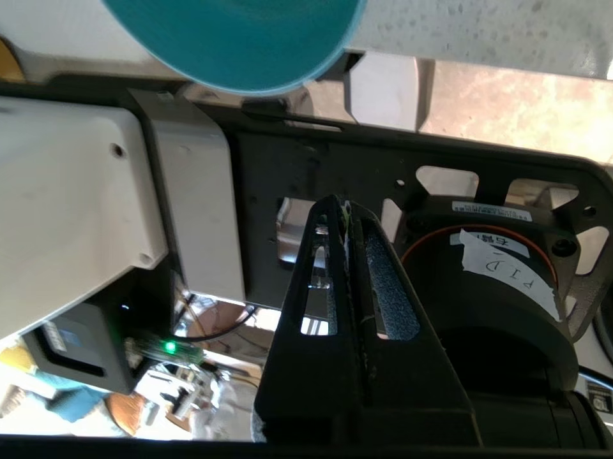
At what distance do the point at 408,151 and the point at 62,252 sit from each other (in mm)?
240

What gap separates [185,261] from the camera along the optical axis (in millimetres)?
335

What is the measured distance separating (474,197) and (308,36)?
0.125 meters

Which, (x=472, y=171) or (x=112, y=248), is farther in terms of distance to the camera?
(x=112, y=248)

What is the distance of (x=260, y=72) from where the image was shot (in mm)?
189

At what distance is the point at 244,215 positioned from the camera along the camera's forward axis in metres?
0.291

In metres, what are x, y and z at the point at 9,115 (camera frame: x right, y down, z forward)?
(-0.209, -0.080, 0.285)

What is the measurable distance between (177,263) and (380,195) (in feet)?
0.609

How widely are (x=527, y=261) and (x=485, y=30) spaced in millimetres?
109

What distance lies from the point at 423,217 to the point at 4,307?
0.855 ft

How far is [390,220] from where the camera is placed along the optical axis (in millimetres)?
256

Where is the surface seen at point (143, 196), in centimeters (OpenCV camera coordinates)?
(-12.3, -2.5, 30.8)

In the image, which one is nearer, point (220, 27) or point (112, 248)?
point (220, 27)

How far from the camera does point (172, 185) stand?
0.957ft

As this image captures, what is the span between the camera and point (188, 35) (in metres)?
0.199

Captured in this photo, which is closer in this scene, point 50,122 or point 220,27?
point 220,27

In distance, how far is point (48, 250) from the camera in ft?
0.894

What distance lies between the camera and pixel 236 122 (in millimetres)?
256

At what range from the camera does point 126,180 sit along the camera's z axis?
29.8cm

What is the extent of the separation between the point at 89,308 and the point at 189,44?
0.897 ft

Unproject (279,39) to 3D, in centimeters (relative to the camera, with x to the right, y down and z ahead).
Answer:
(-1.3, -9.0, 19.4)
